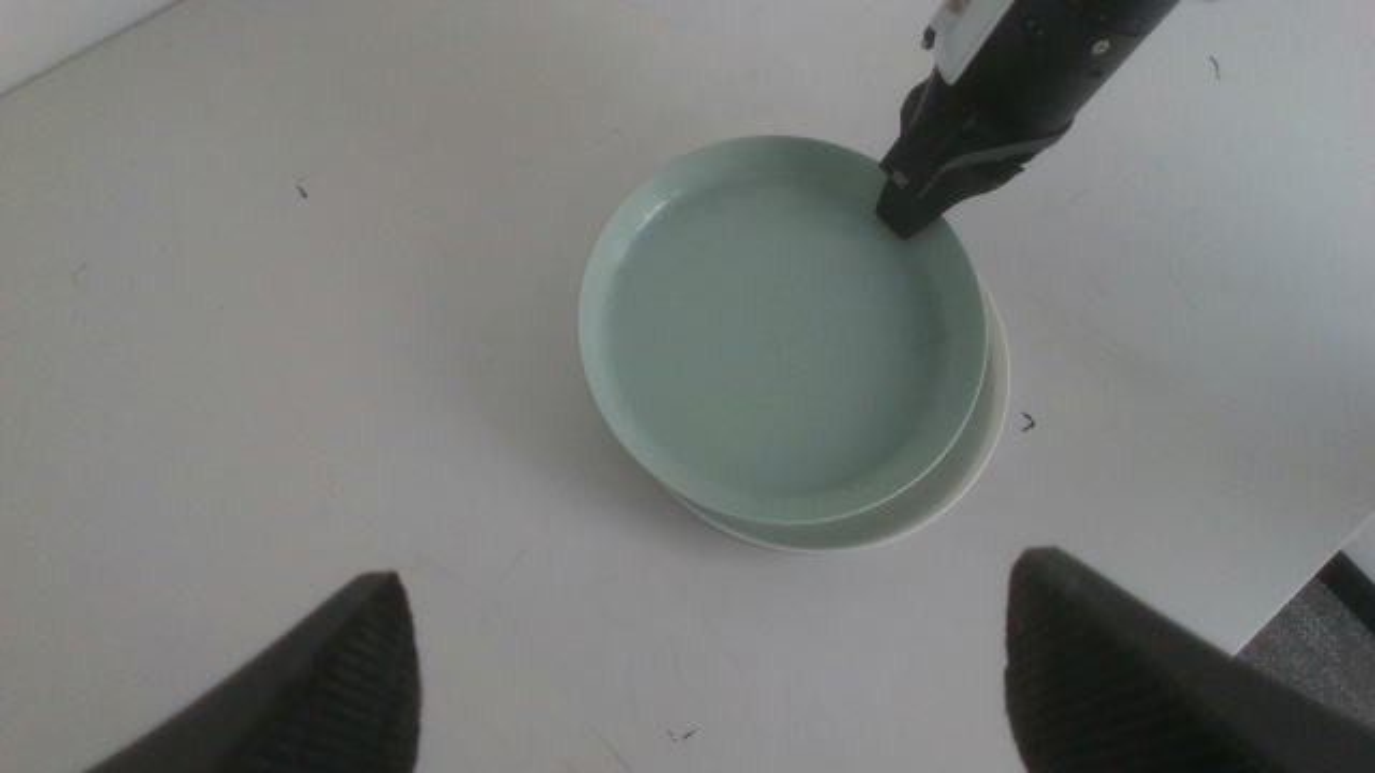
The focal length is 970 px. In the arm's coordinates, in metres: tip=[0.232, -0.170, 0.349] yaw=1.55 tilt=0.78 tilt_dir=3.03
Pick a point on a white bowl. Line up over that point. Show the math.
White bowl: pixel (982, 430)
Spot straight below the gripper: (644, 764)
Offset right in the picture ≈ 0.150 m
Offset up in the picture ≈ 0.135 m
Picture right, in the arm's axes = (cos(yaw), sin(yaw)) = (cos(1.55), sin(1.55)) = (0.021, 1.000)
Picture up, in the arm's axes = (-sin(yaw), cos(yaw)) = (-1.000, 0.021)
Move = offset right × picture right + offset up × picture up = 0.150 × (0.021, 1.000) + 0.135 × (-1.000, 0.021) = (-0.132, 0.153) m
Goal = tip + move = (0.232, -0.170) + (-0.132, 0.153) = (0.100, -0.017) m
Distance to move = √((-0.132)² + 0.153²) = 0.202 m
Already lined up (within 0.02 m)? 0.202 ≥ 0.02, so no
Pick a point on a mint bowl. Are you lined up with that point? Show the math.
Mint bowl: pixel (765, 323)
Spot straight below the gripper: (644, 764)
Offset right in the picture ≈ 0.054 m
Offset up in the picture ≈ 0.182 m
Picture right, in the arm's axes = (cos(yaw), sin(yaw)) = (cos(1.55), sin(1.55)) = (0.021, 1.000)
Picture up, in the arm's axes = (-sin(yaw), cos(yaw)) = (-1.000, 0.021)
Move = offset right × picture right + offset up × picture up = 0.054 × (0.021, 1.000) + 0.182 × (-1.000, 0.021) = (-0.181, 0.058) m
Goal = tip + move = (0.232, -0.170) + (-0.181, 0.058) = (0.051, -0.112) m
Distance to move = √((-0.181)² + 0.058²) = 0.190 m
Lined up (within 0.02 m)? 0.190 ≥ 0.02, so no
